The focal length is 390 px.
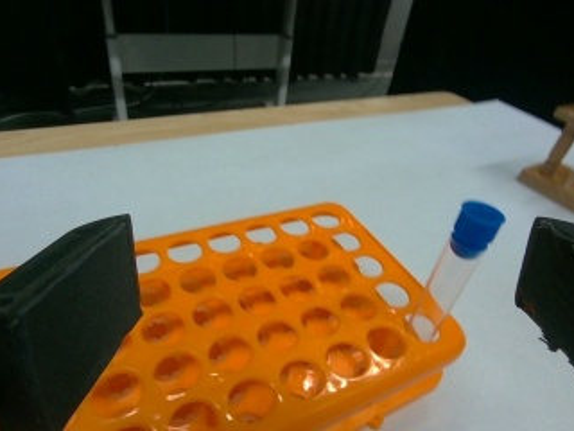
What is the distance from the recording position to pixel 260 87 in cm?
228.0

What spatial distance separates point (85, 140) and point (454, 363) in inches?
15.93

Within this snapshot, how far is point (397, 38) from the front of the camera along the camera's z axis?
2621 millimetres

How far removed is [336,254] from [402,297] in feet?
0.142

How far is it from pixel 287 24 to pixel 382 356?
5.801ft

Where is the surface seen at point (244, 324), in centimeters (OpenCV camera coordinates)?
(-1.9, 5.0, 17.8)

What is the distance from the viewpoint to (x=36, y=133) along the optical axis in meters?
0.421

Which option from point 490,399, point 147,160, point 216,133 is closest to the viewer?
point 490,399

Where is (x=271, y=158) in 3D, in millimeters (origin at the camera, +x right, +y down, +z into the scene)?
(-16, -58, 401)

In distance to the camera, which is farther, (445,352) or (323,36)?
(323,36)

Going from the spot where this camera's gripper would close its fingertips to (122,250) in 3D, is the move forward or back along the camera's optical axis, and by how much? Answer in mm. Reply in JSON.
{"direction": "back", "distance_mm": 34}

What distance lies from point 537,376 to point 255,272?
182 millimetres

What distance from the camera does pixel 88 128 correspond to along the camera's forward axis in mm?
442

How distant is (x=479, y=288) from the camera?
285 millimetres

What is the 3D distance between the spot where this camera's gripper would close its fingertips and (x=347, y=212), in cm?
14.6

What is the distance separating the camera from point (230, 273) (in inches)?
8.09

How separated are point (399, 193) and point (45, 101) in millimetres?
1603

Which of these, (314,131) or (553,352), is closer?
(553,352)

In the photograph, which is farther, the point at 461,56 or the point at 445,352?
the point at 461,56

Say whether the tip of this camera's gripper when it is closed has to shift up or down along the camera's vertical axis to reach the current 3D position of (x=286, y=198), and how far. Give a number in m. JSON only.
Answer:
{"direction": "up", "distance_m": 0.023}

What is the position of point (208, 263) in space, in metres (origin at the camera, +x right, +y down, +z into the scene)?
(-0.041, 0.025, 0.205)

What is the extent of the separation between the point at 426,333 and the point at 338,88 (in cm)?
240.8

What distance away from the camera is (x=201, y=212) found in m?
0.316

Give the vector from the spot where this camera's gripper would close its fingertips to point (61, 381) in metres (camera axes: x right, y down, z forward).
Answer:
(-0.047, 0.019, -0.051)

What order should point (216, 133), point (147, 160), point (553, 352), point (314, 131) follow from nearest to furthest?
point (553, 352) < point (147, 160) < point (216, 133) < point (314, 131)

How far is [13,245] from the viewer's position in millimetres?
263

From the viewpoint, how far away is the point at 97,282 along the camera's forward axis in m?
0.072
